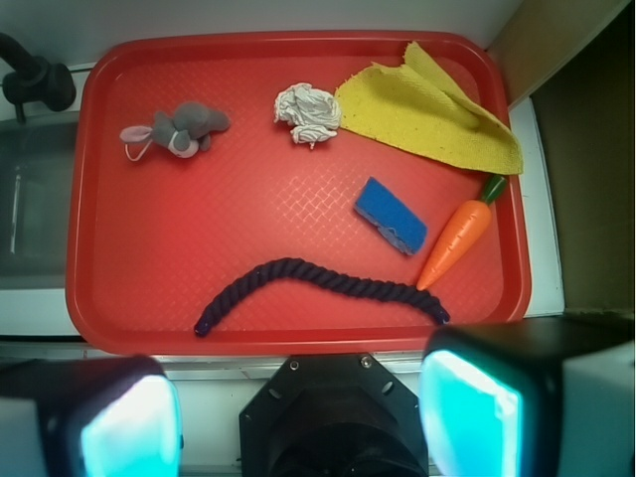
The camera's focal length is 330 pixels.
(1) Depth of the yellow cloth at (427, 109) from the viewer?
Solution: 0.305 metres.
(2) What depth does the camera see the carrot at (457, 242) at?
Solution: 0.281 metres.
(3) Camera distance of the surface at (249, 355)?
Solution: 0.270 metres.
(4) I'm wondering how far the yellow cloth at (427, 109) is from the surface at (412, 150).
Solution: 0.042 metres.
